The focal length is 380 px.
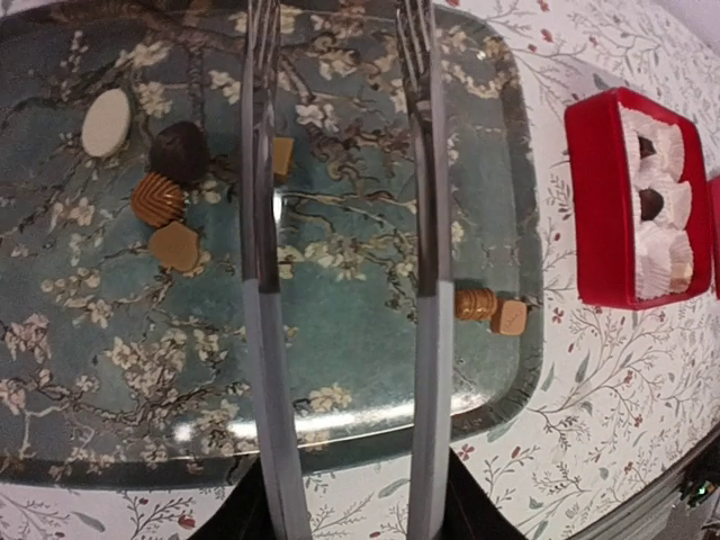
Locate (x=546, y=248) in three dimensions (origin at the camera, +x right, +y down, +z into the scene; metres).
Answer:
(0.150, -0.013, 0.279)

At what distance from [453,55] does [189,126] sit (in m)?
0.193

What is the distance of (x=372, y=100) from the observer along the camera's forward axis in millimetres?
229

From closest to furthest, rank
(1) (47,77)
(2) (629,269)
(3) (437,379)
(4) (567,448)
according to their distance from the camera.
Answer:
(3) (437,379)
(1) (47,77)
(2) (629,269)
(4) (567,448)

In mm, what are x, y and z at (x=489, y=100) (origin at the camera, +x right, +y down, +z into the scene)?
(100, -123, 258)

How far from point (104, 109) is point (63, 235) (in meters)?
0.075

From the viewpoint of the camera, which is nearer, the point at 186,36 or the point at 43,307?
the point at 43,307

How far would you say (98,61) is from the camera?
0.581 feet

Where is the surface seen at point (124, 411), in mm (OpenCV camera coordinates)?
(-137, 86, 187)

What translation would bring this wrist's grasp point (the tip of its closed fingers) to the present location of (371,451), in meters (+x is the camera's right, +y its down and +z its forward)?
(0.009, 0.066, 0.129)

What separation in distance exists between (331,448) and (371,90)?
0.749 feet

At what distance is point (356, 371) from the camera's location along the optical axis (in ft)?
0.747

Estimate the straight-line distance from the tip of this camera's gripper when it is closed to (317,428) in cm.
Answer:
13.9

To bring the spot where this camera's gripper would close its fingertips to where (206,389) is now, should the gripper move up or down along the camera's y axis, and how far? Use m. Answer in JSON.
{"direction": "down", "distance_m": 0.020}

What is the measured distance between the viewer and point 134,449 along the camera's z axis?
18.8cm

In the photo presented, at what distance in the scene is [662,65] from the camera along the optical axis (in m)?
0.355

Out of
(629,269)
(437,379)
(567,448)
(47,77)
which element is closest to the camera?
(437,379)

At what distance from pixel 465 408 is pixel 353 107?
21.7cm

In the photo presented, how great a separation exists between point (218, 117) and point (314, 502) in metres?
0.253

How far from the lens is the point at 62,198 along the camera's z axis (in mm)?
174

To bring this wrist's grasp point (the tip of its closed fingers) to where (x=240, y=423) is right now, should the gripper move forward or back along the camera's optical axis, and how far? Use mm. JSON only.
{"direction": "forward", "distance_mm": 114}

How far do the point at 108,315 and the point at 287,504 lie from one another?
17.8 cm

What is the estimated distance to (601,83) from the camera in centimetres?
30.7

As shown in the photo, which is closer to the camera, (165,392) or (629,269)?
(165,392)

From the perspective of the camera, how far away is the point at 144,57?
0.186 metres

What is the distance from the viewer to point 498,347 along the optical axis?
26.0cm

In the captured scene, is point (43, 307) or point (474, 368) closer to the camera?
point (43, 307)
